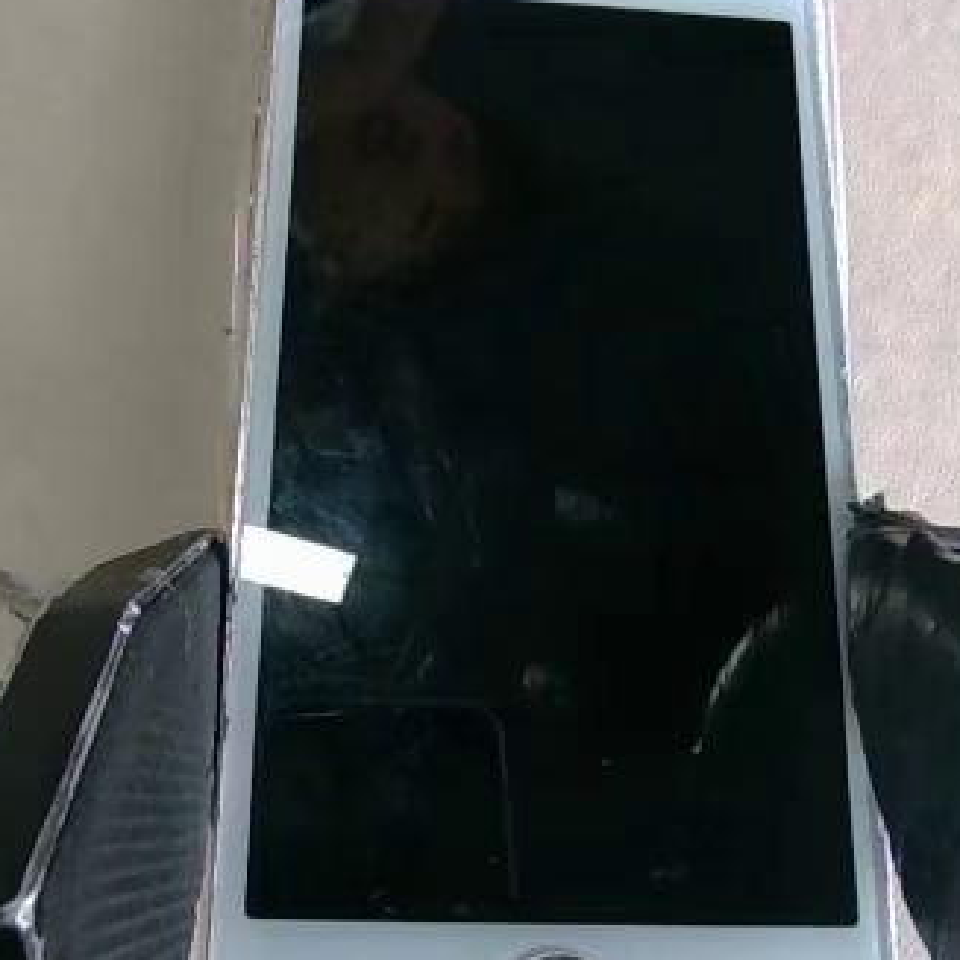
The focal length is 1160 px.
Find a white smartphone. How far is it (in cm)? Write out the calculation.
Pixel: (550, 838)
Edge pixels: (239, 502), (846, 502)
Apparent size = 846 - 239 = 607 px
Real size: about 5.3 cm
Distance = focal length * real size / apparent size = 1160 * 5.3 / 607 = 10.1 cm
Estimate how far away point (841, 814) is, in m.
0.094
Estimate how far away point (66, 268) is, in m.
0.117
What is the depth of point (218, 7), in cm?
12.6
